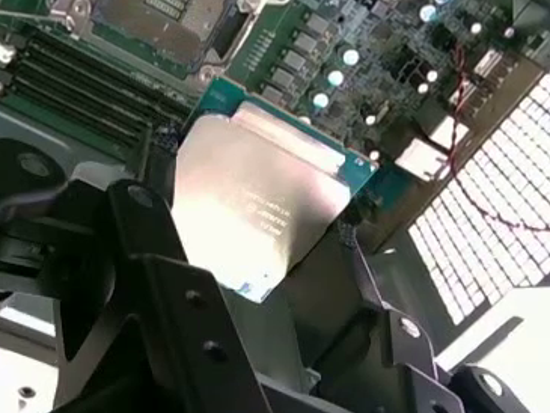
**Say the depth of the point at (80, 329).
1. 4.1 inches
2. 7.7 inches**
1. 4.1 inches

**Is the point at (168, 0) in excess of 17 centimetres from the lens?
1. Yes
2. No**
1. Yes

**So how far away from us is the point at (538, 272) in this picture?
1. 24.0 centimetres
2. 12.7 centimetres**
1. 24.0 centimetres

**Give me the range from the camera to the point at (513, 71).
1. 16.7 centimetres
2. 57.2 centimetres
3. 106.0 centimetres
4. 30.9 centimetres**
4. 30.9 centimetres

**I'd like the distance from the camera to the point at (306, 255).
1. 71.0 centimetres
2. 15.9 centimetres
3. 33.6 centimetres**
2. 15.9 centimetres

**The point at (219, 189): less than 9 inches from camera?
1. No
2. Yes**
2. Yes

